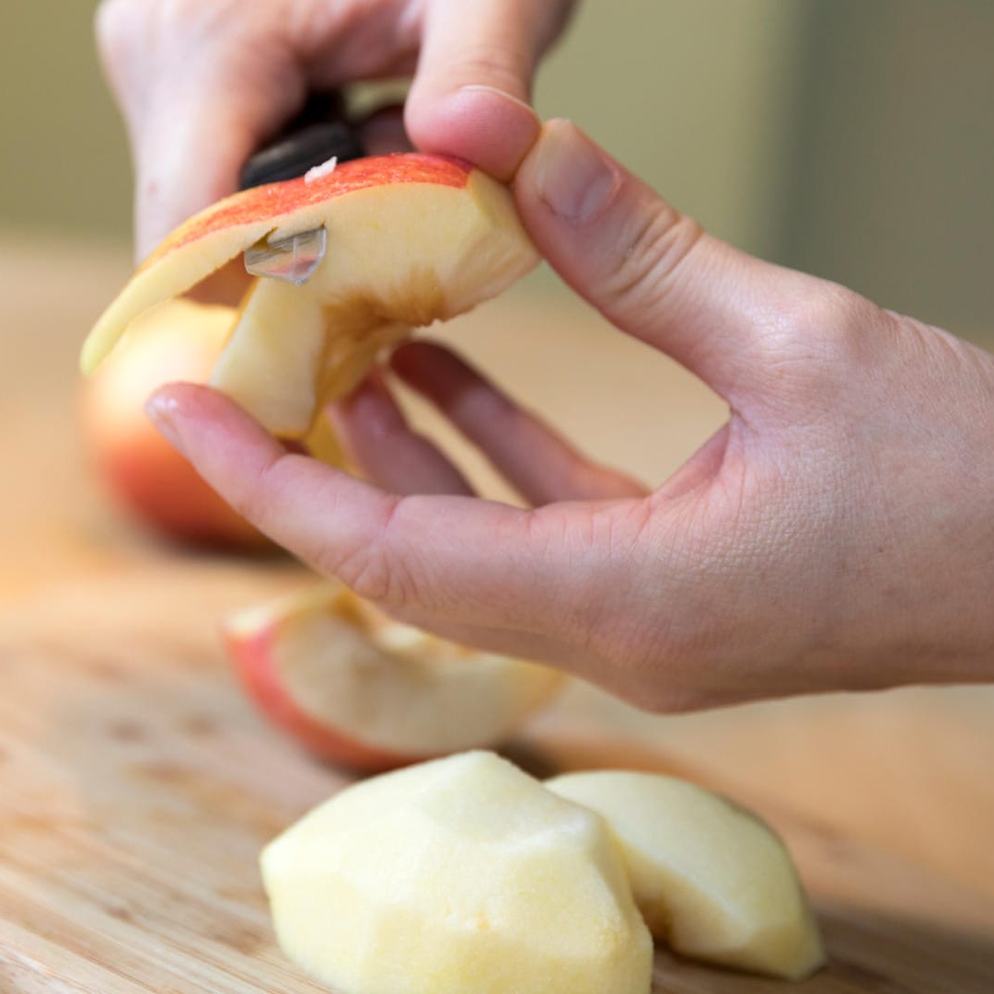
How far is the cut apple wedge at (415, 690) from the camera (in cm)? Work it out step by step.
Edge pixels: (225, 624), (514, 735)
Physical size ≈ 6.0 cm
Size in pixels = √((514 − 225)² + (735 − 624)²) = 310 px
Focal length ≈ 3880 px
Distance from the camera = focal length × physical size ÷ size in pixels = 3880 × 6.0 ÷ 310 = 75.1 cm
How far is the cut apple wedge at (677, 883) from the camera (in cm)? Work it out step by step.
Edge pixels: (543, 782), (822, 965)
Physical size ≈ 5.6 cm
Size in pixels = √((822 − 543)² + (965 − 782)²) = 334 px
Distance from the camera = focal length × physical size ÷ size in pixels = 3880 × 5.6 ÷ 334 = 65.1 cm
